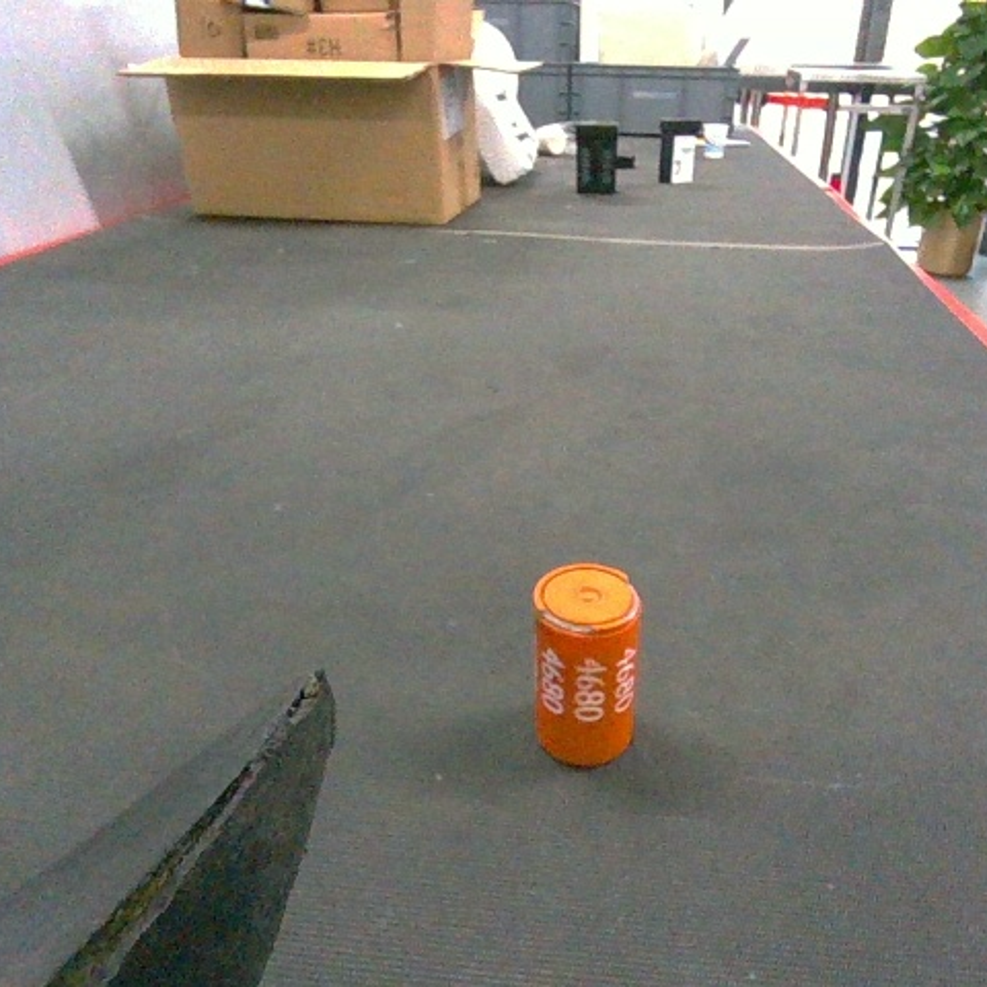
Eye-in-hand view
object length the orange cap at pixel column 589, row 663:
91 mm
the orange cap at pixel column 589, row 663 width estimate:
42 mm
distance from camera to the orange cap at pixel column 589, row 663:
335 mm
